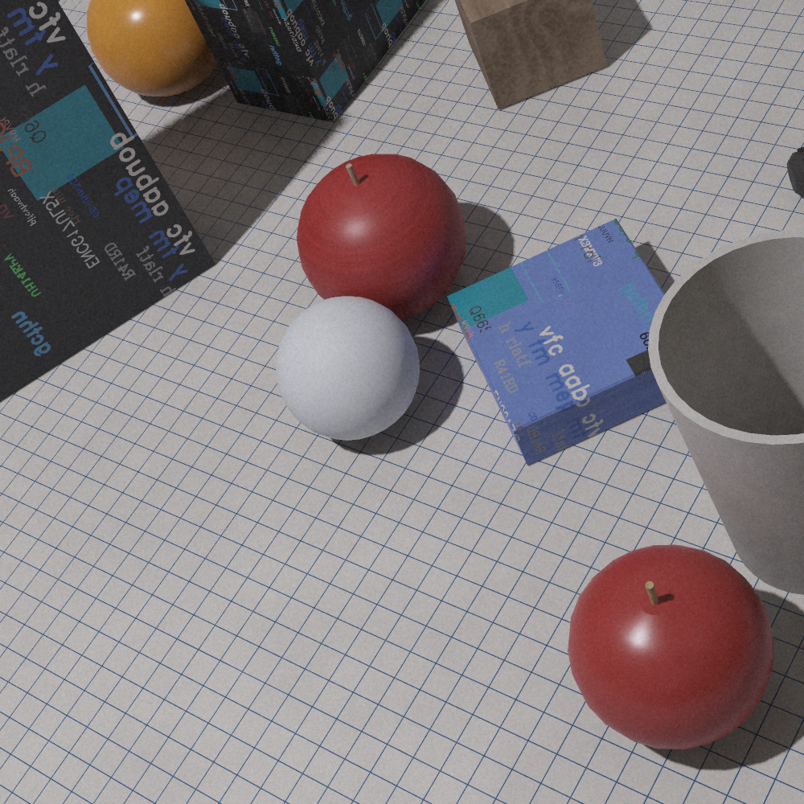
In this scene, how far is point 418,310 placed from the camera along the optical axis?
58.3 cm

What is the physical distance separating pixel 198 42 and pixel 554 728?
1.321 ft

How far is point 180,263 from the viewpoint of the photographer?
0.648 meters

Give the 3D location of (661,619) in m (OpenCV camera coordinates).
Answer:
(0.077, 0.065, 0.421)

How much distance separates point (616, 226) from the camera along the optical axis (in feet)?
1.857

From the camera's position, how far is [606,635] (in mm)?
427

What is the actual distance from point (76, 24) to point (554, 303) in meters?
0.404

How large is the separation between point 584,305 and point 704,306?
0.109 meters

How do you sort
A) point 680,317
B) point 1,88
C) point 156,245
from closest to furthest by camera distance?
point 680,317, point 1,88, point 156,245

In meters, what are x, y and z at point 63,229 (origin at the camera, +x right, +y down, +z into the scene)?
(-0.145, -0.074, 0.607)

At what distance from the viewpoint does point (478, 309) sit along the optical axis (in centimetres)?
56.2

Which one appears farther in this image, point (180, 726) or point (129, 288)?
point (129, 288)

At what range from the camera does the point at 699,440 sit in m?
0.409

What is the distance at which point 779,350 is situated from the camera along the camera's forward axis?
463 mm

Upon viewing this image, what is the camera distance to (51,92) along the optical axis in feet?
1.851

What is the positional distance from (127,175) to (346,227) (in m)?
0.110
